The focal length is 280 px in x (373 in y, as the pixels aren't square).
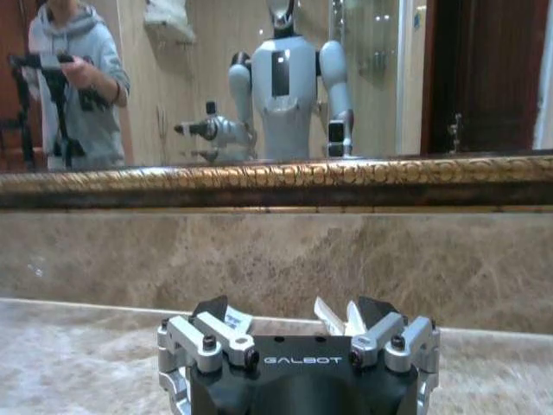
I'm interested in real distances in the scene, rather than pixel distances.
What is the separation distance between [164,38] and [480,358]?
2681mm

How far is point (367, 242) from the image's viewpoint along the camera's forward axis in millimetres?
387

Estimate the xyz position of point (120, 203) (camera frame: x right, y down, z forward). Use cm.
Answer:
(-25.4, -1.3, 44.8)

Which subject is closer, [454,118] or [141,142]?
[454,118]

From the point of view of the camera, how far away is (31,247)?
0.50 meters

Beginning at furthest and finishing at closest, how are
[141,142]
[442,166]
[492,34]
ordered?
[141,142], [492,34], [442,166]

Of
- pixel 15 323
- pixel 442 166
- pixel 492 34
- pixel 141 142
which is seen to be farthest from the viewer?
pixel 141 142

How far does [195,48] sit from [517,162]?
2943 mm

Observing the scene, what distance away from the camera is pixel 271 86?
1162mm

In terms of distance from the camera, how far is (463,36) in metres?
1.21

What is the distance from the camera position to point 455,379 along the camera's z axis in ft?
1.02

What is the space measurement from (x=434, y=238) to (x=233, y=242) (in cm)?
27.9

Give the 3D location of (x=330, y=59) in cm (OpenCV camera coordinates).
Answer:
(20.8, -47.2, 113.6)

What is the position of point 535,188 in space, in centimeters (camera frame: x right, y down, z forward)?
(30.7, -2.4, 33.5)

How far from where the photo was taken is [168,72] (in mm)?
2457

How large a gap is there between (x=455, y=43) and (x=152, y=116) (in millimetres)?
2082

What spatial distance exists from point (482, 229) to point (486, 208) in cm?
2.0

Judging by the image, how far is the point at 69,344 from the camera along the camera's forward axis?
1.326 ft

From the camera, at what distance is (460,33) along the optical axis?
4.030ft

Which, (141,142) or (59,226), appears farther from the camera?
(141,142)

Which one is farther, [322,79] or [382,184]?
[322,79]

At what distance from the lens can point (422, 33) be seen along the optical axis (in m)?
1.52

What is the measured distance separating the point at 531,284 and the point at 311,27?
254.8 centimetres
